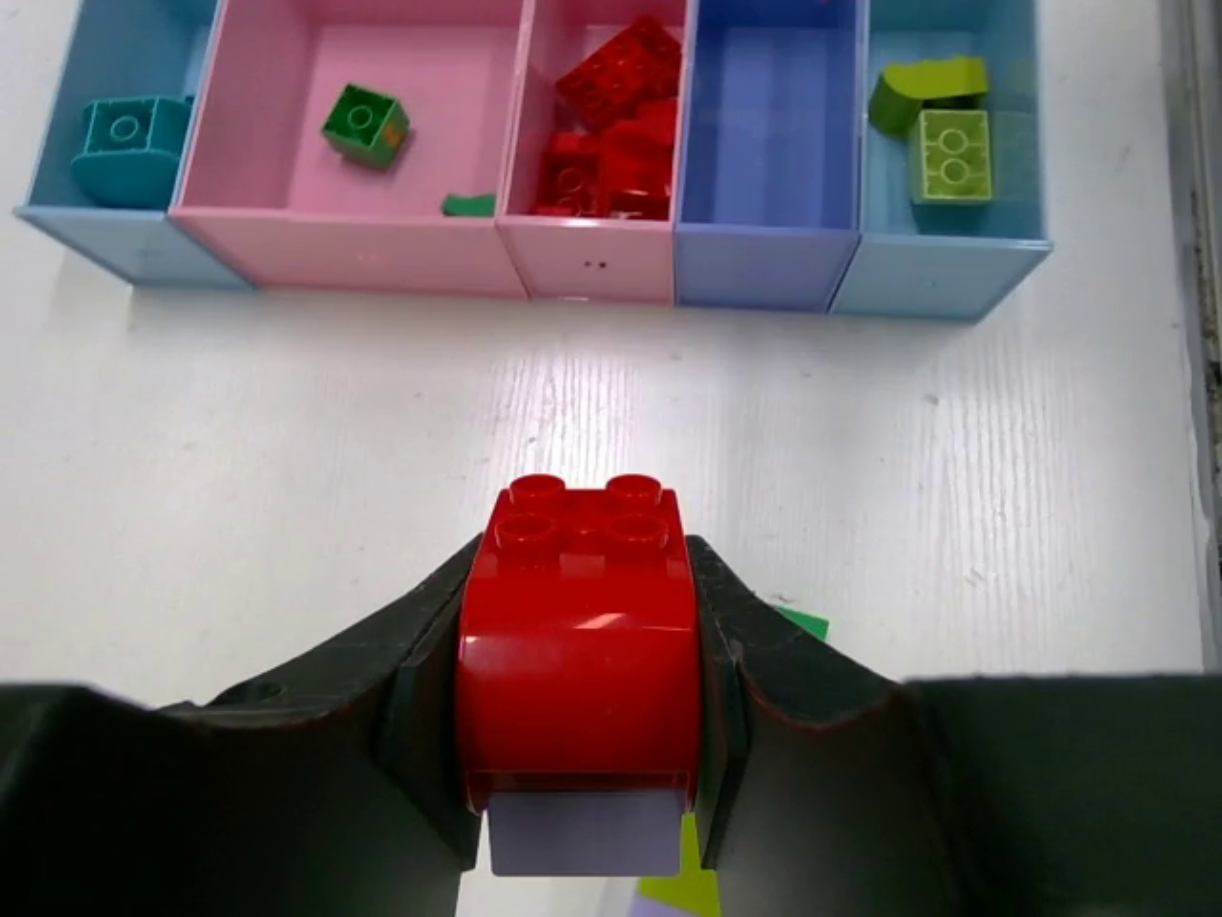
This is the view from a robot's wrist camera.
The camera's distance to the red lego at (579, 635) comes out to 10.0 cm.
The direct distance between the darker blue bin at (774, 94) and the red lego at (579, 635) works out to 37.9 cm.
In reality, the red lego at (579, 635) is 3.2 cm wide.
